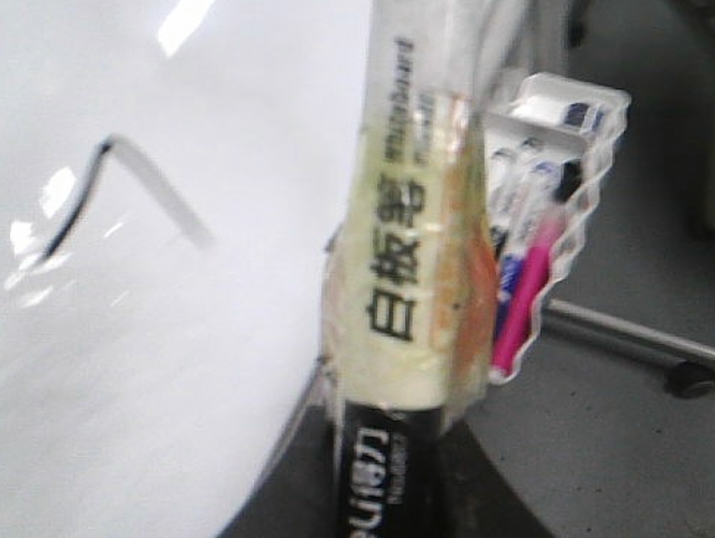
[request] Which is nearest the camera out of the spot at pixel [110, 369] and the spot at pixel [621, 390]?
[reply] Should be the spot at pixel [110, 369].
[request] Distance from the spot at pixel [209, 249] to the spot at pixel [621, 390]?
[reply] ~98.0 centimeters
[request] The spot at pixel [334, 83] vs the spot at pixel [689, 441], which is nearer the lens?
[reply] The spot at pixel [334, 83] is nearer the lens.
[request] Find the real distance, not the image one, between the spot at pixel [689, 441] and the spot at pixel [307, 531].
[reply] My estimate is 110.9 centimeters.
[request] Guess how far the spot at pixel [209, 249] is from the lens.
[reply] Approximately 25.5 centimeters.
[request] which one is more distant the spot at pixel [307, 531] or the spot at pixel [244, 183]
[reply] The spot at pixel [244, 183] lies farther out.
